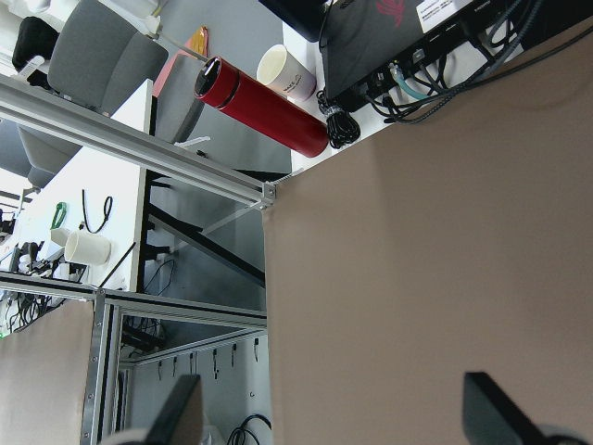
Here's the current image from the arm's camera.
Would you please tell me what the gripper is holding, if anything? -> The gripper does not appear to be holding anything.
Check if point <481, 375> is closer to camera than point <240, 115>. Return a boolean. -> True
How far apart, point to point, are the paper cup @ <283, 71> and point <272, 363>? -> About 49.1 cm
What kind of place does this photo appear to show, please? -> A lab or workshop
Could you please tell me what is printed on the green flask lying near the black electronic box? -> The flask near the black box is red rather than green, and no print on it can be made out.
Is the paper cup @ <283, 71> nearer the camera than point <114, 191>, or is it the reverse? -> The paper cup @ <283, 71>
